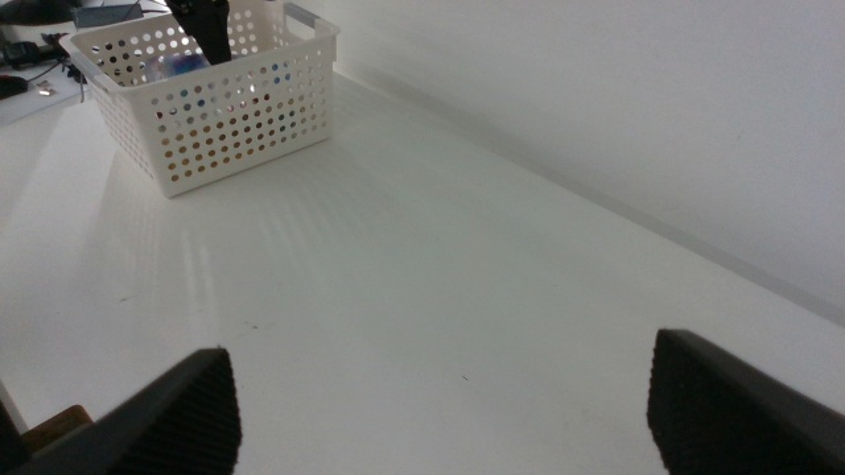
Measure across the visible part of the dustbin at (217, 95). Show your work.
Real span ≈ 26.3 cm
Opposite edges: (104, 118), (332, 72)
Apparent span = sqrt((332 - 104)^2 + (118 - 72)^2) = 233 px
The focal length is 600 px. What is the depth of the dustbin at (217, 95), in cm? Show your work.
Distance = focal length * real span / apparent span = 600 * 26.3 / 233 = 67.7 cm
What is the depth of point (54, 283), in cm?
55.6
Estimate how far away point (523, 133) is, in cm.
79.2
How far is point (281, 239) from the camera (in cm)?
61.0
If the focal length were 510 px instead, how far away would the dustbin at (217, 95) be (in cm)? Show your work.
Distance = focal length * real span / apparent span = 510 * 26.3 / 233 = 57.6 cm
